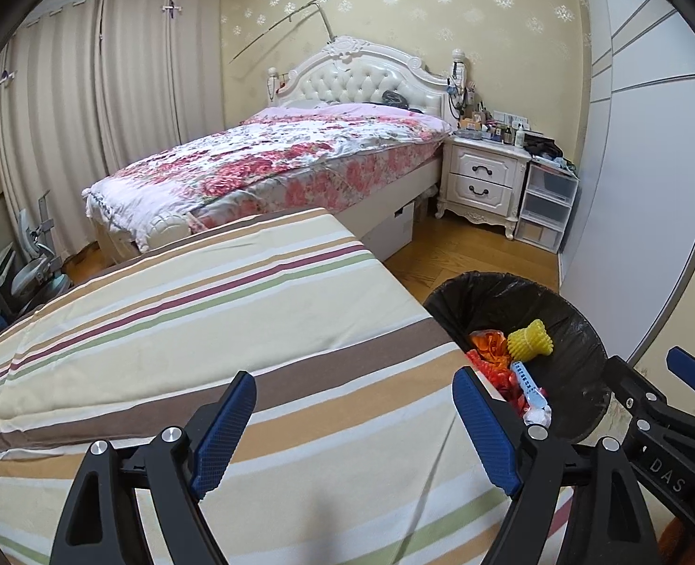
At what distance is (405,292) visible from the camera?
10.05 inches

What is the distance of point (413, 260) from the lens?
144.8 centimetres

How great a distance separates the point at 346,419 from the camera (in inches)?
6.46

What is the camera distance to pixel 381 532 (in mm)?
106

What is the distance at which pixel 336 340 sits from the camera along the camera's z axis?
21.6 centimetres

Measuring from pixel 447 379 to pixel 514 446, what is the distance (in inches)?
4.84

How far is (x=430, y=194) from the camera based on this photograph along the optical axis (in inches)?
66.67

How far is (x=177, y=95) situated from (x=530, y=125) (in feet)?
10.255

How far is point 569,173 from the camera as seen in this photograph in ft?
3.950

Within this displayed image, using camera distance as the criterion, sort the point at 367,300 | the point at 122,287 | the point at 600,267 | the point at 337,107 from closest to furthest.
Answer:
the point at 367,300
the point at 122,287
the point at 600,267
the point at 337,107

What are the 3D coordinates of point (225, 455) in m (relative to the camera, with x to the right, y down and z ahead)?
(-0.039, 0.055, 0.074)

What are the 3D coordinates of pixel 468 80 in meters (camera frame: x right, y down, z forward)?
(0.836, -1.446, 1.536)

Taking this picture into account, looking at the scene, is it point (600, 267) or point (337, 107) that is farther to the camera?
point (337, 107)

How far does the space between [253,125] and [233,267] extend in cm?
214.1

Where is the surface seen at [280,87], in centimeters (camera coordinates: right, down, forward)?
(-68.0, -198.9, 237.7)

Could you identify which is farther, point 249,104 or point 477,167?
point 249,104

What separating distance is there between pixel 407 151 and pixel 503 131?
903 mm

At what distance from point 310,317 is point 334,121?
165.4cm

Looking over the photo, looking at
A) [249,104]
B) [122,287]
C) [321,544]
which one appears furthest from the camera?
[249,104]

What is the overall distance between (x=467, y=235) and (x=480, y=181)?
35.1 cm

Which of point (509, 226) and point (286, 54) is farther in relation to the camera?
point (286, 54)

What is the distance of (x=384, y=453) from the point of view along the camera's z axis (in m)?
0.144

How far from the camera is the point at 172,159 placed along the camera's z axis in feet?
3.500
